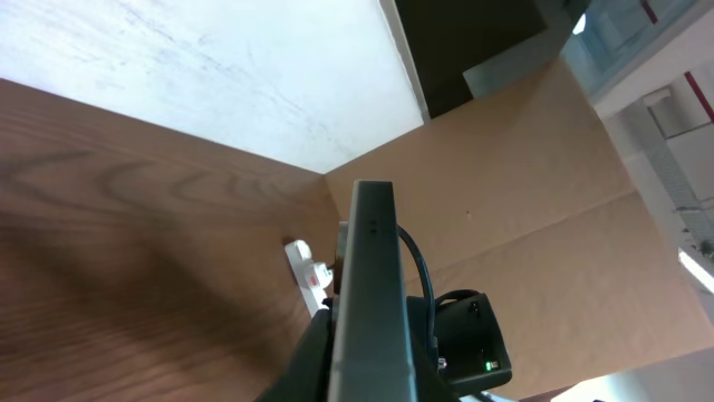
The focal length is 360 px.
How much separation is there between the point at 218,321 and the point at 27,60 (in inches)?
13.62

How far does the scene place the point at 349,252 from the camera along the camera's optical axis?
0.306 ft

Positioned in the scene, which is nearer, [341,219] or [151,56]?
[151,56]

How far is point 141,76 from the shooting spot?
16.56 inches

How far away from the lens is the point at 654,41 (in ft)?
6.395

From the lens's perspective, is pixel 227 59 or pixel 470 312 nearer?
pixel 470 312

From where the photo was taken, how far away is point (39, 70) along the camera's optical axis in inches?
14.03

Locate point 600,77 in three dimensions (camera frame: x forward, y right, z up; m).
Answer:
(2.479, 1.667, 0.855)

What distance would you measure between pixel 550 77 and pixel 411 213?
0.530m

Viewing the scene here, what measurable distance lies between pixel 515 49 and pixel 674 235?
2.849m

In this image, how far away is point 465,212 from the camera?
1033mm

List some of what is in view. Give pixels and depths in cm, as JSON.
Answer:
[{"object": "socket", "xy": [304, 266], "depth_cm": 71.8}, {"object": "phone", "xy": [370, 280], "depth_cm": 8.5}]

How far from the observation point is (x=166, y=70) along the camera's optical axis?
1.410 feet

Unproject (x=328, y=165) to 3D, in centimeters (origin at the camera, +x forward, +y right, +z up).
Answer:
(111.4, -9.5, 10.9)

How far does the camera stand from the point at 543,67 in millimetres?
976

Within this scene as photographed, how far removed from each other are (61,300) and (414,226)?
2.882 feet

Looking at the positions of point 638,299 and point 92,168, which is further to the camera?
point 638,299

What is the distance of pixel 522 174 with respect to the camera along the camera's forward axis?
3.236 ft
